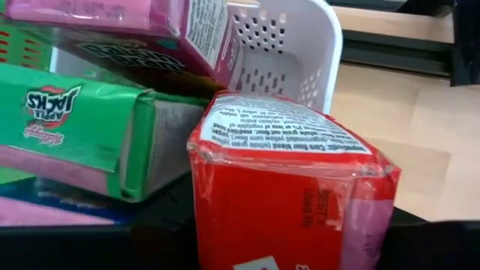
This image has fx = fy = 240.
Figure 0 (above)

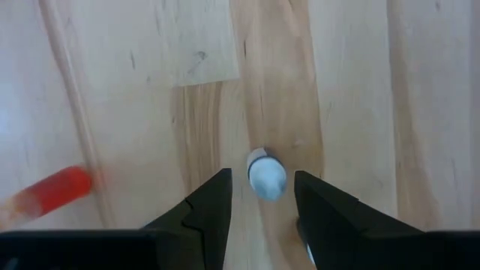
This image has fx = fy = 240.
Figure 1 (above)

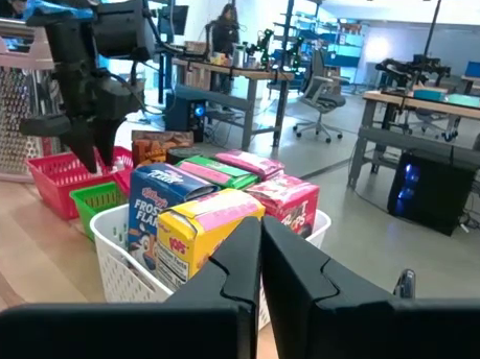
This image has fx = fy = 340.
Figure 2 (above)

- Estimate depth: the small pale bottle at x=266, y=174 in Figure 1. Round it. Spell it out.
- Four inches
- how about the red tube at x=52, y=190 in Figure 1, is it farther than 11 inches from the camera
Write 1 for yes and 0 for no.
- 0
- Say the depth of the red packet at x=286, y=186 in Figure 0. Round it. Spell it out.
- Two inches
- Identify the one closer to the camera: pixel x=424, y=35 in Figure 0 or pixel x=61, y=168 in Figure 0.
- Pixel x=61, y=168 in Figure 0
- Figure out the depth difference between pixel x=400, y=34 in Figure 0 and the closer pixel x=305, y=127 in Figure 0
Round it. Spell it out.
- Four inches
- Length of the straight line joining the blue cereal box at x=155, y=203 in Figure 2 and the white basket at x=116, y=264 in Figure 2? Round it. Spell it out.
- Two inches
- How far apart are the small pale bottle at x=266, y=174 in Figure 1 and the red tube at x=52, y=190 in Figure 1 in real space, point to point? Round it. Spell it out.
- Four inches
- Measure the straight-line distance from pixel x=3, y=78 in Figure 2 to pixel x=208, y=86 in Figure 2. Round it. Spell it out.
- One hundred eighteen inches
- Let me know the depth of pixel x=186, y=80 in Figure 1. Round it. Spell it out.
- Five inches
